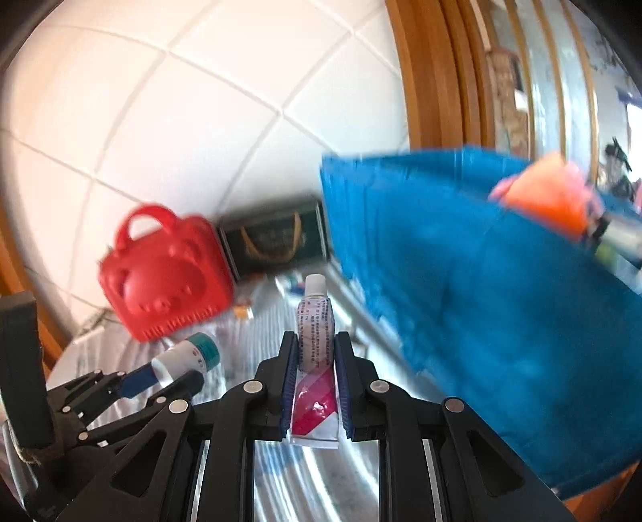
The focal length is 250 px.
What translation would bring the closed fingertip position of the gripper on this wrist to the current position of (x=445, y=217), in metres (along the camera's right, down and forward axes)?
(0.101, -0.081, 0.043)

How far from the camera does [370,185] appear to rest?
275mm

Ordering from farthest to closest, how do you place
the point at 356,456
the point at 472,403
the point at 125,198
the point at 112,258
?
1. the point at 125,198
2. the point at 112,258
3. the point at 356,456
4. the point at 472,403

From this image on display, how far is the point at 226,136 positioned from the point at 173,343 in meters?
0.56

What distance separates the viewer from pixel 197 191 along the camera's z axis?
2.053ft

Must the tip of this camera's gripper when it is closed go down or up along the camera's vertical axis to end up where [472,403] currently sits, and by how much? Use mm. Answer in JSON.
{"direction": "down", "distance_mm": 85}

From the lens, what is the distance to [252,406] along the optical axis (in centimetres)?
6.9

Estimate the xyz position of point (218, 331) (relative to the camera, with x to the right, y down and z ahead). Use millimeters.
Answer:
(-215, 129, 510)

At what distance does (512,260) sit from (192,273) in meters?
0.51

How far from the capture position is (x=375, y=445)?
0.27 meters

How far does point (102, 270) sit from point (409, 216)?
0.56 m

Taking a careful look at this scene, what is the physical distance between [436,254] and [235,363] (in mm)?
397

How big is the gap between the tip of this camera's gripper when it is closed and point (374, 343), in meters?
0.31

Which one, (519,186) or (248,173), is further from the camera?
(248,173)

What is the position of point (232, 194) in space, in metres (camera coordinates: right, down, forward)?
(-0.243, -0.230, 0.670)

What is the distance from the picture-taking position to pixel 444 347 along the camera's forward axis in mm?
207

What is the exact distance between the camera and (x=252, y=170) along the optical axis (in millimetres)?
660

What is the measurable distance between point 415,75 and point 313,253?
0.69 metres

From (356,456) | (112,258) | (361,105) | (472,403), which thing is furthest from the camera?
(361,105)

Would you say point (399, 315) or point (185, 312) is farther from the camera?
point (185, 312)

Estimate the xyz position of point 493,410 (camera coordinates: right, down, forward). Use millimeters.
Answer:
(152, 116, 147)

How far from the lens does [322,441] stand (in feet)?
0.32

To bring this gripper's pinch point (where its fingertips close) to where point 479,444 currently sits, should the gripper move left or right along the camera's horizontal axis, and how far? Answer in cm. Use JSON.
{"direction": "right", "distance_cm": 4.4}

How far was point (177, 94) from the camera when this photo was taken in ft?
1.52

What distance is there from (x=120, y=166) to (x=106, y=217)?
15.6 centimetres

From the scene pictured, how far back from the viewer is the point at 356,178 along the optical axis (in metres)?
0.31

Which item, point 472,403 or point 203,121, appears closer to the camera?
point 472,403
